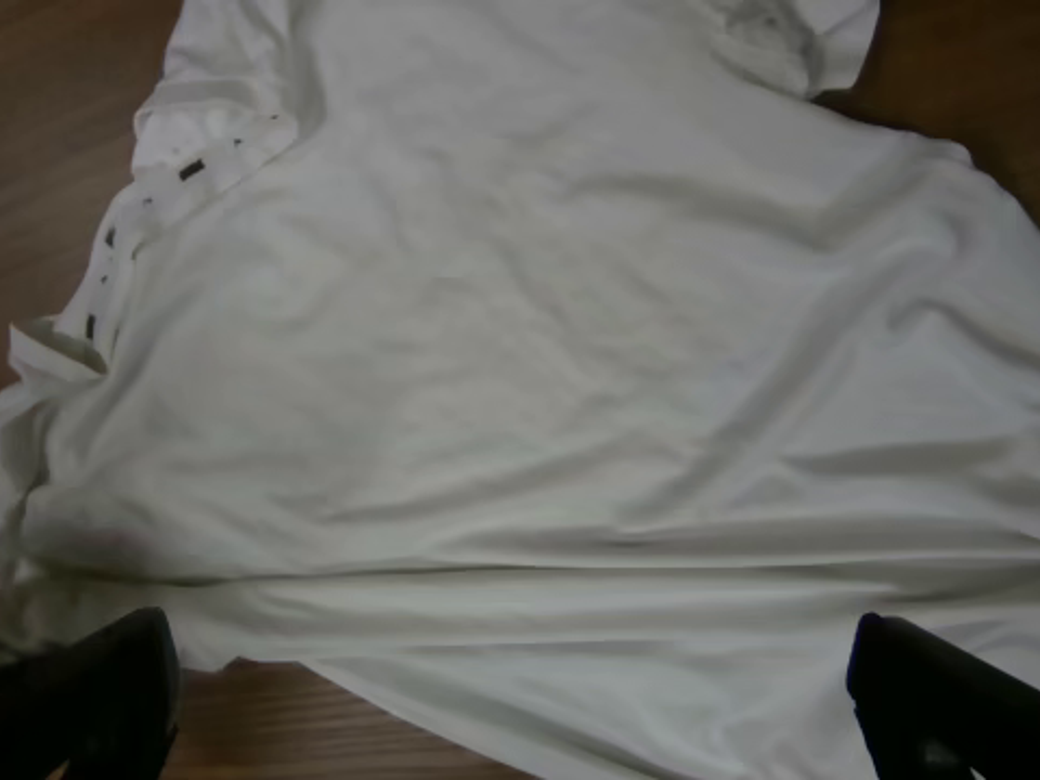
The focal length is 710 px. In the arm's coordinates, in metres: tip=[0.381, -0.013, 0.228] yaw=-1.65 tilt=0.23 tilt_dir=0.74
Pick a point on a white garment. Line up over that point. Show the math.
White garment: pixel (570, 371)
Spot straight below the gripper: (620, 326)
Gap right in the image ≈ -0.023 m
Gap up in the image ≈ -0.023 m
Image right, in the arm's axes = (cos(yaw), sin(yaw)) = (cos(-1.65), sin(-1.65)) = (-0.079, -0.997)
Image up, in the arm's axes = (-sin(yaw), cos(yaw)) = (0.997, -0.079)
Move = gap right · image right + gap up · image up = -0.023 · (-0.079, -0.997) + (-0.023) · (0.997, -0.079) = (-0.021, 0.025) m
Target = tip + move = (0.381, -0.013) + (-0.021, 0.025) = (0.360, 0.012) m
Distance to move = √((-0.021)² + 0.025²) = 0.033 m
Lined up before moving (within 0.02 m)? 0.033 ≥ 0.02, so no
